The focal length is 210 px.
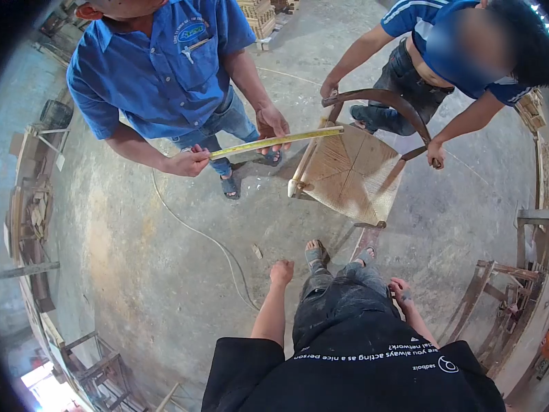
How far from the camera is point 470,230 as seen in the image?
129.9 cm

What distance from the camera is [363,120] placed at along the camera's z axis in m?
1.227

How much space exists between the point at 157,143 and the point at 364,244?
1885mm

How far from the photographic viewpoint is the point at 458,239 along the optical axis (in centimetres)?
130.8

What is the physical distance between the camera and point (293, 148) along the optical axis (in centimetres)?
140.9

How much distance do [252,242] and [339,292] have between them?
1.018 meters

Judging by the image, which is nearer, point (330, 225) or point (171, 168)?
point (171, 168)

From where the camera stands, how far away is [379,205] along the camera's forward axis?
36.37 inches

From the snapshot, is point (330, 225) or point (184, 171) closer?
point (184, 171)

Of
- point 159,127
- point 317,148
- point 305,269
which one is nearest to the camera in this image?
point 159,127

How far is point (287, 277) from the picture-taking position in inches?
25.69

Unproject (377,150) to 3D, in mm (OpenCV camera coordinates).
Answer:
(515, -287, 953)

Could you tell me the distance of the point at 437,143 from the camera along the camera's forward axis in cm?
58.1

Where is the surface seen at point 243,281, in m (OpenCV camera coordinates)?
(-0.236, 0.551, 1.470)

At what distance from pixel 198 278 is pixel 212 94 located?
1407mm

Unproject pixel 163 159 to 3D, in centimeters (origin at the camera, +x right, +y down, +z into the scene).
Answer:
(-29.7, -12.5, 49.7)

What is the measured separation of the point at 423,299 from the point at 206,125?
1.919 meters

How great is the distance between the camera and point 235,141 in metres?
1.436

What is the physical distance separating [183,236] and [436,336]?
2.467m

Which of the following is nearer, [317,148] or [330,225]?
[317,148]

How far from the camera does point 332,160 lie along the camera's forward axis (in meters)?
0.955

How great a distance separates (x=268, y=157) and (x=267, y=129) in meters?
0.830

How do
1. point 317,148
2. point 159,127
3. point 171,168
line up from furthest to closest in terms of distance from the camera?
1. point 317,148
2. point 159,127
3. point 171,168
